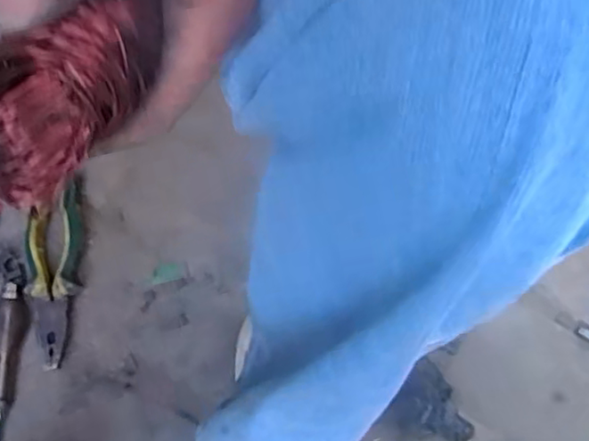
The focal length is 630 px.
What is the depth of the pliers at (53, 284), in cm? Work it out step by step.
Edges: (70, 180), (50, 369)
Real span parallel to the image plane ≈ 18.5 cm
Apparent span = sqrt((70 - 50)^2 + (369 - 180)^2) = 190 px
Depth = focal length * real span / apparent span = 630 * 18.5 / 190 = 61.3 cm
